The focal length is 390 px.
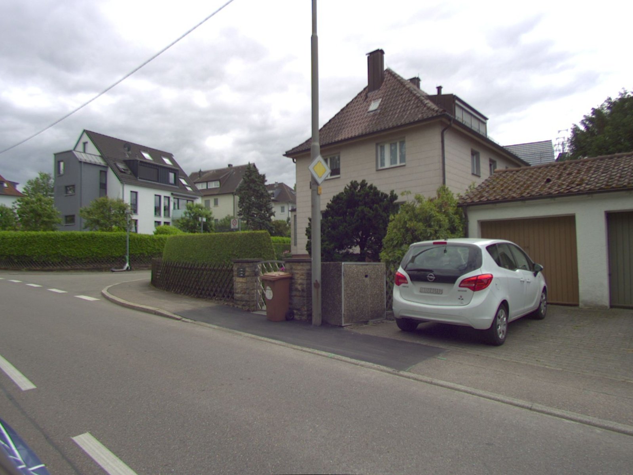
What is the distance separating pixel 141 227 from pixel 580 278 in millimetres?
41162

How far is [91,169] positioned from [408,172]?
114 feet

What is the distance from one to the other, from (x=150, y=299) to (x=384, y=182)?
11.5 metres

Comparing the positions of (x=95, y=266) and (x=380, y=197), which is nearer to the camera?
(x=380, y=197)

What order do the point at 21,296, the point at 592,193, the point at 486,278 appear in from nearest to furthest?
the point at 486,278 → the point at 592,193 → the point at 21,296

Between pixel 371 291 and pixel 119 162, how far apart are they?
42485 mm

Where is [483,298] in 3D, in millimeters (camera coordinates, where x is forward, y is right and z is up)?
(5629, 2381, -847)

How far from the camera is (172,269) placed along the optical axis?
13.1 m

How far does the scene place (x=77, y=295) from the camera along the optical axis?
477 inches

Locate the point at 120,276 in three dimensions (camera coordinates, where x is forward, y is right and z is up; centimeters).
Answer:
(2120, -1053, -204)

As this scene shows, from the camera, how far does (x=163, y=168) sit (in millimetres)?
45495

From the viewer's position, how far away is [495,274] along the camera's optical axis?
5705 mm

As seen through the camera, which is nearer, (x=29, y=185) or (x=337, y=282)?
(x=337, y=282)

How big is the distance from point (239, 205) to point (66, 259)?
96.8ft

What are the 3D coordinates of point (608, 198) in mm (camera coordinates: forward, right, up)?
(8697, 6437, 829)

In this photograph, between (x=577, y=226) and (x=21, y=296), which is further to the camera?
(x=21, y=296)

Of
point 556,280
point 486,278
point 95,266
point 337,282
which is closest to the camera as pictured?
point 486,278

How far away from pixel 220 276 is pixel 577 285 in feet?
28.1

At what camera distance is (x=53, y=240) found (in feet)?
82.3

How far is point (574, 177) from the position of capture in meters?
9.94

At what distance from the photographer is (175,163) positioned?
51976 millimetres

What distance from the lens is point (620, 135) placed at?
16.2 metres

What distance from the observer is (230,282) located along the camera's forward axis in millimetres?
10398
